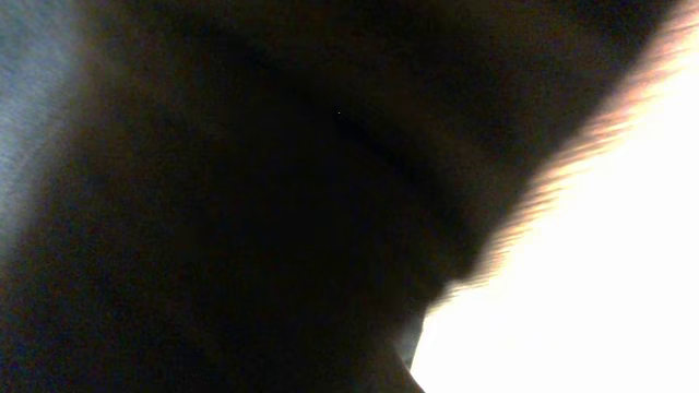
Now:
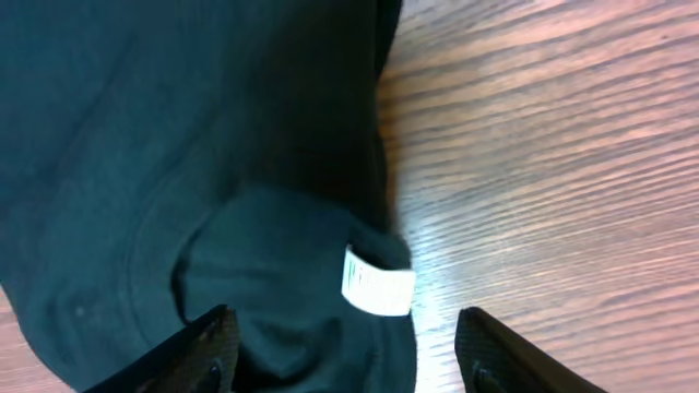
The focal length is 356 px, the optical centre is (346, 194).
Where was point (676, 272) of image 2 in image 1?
out of view
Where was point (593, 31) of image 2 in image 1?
out of view
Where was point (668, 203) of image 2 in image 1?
out of view
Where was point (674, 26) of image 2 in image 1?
out of view
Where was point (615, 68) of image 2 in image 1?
out of view
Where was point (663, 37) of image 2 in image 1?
out of view
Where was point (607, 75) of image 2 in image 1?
out of view
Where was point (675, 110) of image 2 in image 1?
out of view
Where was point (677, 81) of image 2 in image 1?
out of view
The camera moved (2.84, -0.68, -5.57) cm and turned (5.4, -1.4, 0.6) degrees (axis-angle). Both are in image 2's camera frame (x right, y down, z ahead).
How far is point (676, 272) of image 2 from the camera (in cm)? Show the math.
Same point in image 1: out of view, so can't triangulate
Estimated depth ≈ 19.1 cm
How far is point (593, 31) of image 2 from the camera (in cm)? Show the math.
Same point in image 1: out of view, so can't triangulate
Estimated depth ≈ 14.5 cm
